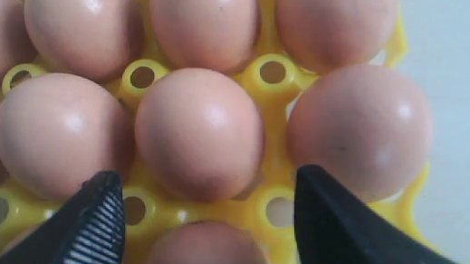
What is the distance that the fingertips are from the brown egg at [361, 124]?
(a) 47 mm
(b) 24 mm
a

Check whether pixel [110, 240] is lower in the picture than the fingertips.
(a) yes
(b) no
a

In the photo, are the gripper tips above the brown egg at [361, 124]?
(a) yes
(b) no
b

